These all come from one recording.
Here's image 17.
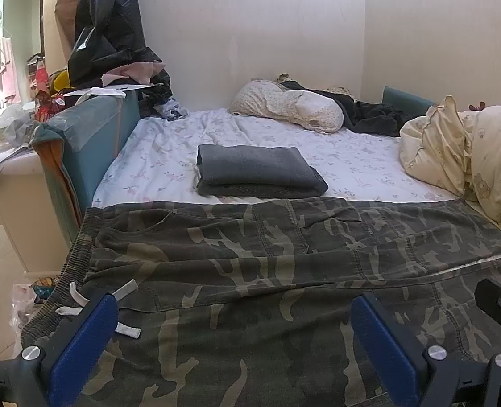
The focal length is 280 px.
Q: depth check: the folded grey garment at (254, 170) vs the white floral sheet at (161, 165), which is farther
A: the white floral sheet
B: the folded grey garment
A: A
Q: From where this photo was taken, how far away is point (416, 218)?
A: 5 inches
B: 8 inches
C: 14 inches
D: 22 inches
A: D
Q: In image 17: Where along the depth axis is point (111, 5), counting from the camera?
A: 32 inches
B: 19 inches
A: A
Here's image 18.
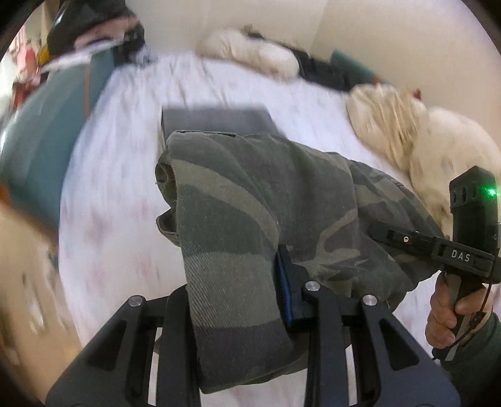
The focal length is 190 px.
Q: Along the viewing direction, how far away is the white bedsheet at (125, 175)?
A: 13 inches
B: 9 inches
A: A
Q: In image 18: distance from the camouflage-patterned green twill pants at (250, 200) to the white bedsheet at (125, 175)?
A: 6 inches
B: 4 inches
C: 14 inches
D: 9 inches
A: C
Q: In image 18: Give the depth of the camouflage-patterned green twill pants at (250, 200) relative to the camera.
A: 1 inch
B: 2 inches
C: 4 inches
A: C
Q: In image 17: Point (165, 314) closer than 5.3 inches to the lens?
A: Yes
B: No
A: B
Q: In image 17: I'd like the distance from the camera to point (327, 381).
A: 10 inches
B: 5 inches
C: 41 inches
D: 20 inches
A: A
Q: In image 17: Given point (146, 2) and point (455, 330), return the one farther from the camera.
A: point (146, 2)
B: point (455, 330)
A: A
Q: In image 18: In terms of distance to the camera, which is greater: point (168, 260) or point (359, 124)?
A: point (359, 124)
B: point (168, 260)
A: A
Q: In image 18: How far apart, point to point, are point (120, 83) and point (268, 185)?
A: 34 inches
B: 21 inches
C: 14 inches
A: A
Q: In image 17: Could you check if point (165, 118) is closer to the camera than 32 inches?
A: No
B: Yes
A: A
